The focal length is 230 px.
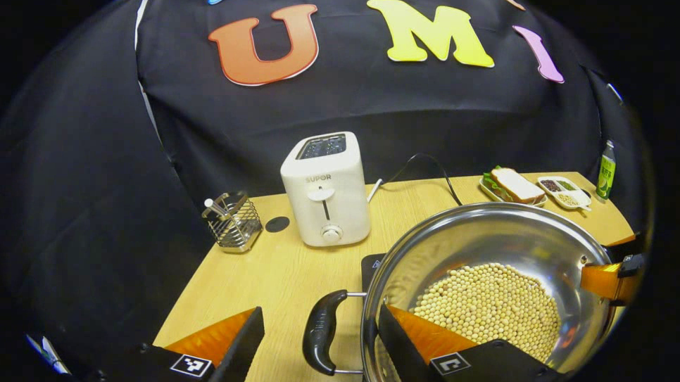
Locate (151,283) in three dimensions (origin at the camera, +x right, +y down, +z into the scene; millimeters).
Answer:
(-536, 279, 416)

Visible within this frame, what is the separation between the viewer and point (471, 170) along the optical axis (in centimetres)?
60.6

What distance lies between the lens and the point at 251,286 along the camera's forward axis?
0.287 m

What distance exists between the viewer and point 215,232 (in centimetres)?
35.2

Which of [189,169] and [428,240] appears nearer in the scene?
[428,240]

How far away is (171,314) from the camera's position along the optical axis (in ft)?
0.741

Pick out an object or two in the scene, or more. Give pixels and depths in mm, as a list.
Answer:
- pot (488, 297): 168 mm

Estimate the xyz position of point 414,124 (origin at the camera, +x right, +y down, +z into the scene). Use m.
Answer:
(0.199, -0.206, 0.555)

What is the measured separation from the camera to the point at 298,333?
0.688 feet

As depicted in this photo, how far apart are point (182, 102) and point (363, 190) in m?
0.568

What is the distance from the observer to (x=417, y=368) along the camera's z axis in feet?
0.208

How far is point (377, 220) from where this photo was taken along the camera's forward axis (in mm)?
417

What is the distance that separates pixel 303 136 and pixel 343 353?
53.6 cm

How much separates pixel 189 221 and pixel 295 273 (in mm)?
492

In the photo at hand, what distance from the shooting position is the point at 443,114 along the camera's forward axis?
53.8cm

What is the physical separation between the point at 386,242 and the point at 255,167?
430 millimetres

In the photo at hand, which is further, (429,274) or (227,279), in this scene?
(227,279)

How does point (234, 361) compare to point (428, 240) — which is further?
point (428, 240)
